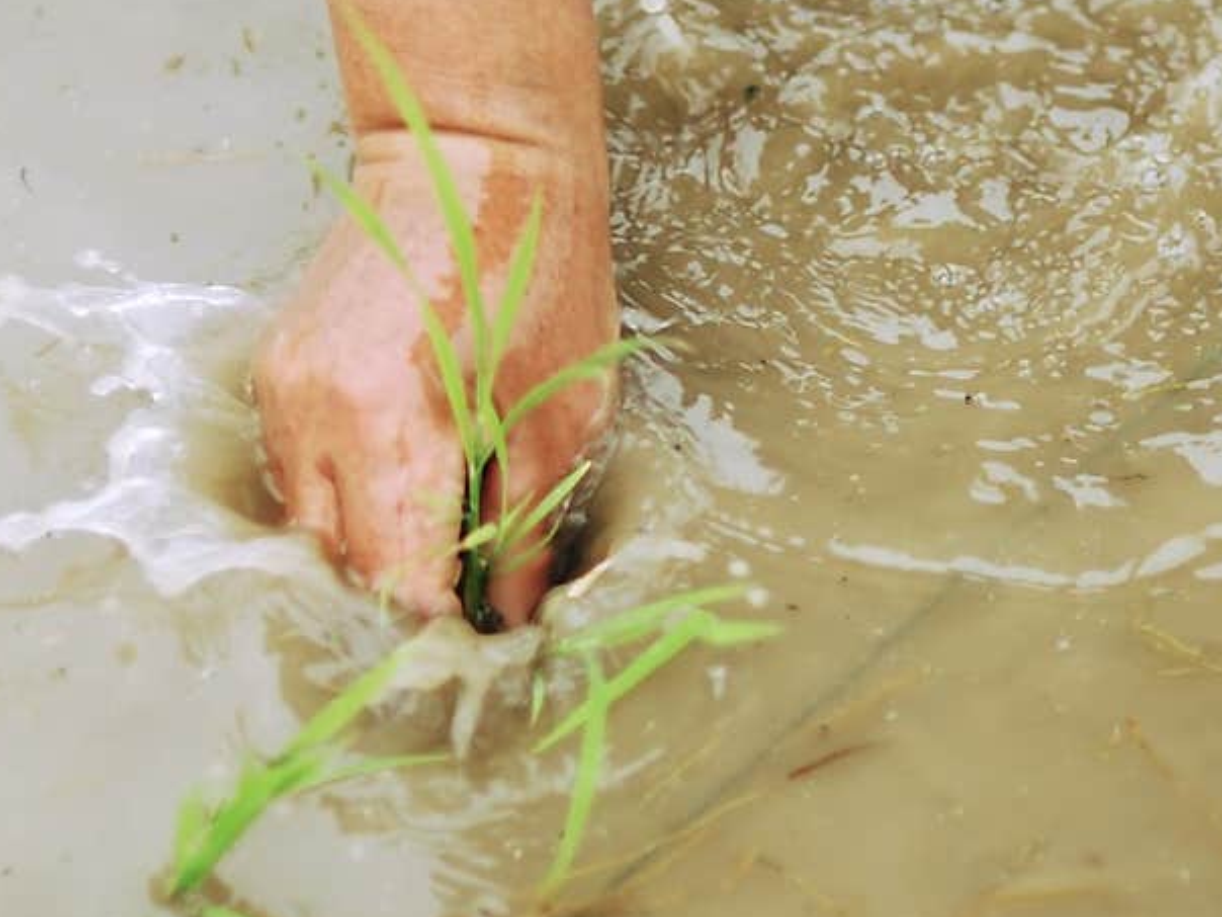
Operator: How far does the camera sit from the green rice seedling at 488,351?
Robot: 1.133 metres
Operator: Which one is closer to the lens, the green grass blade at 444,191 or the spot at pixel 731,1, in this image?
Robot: the green grass blade at 444,191
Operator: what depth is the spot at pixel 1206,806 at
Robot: 1.116 metres
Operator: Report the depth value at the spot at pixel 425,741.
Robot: 1.126 metres
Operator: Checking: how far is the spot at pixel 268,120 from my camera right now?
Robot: 1.289 metres
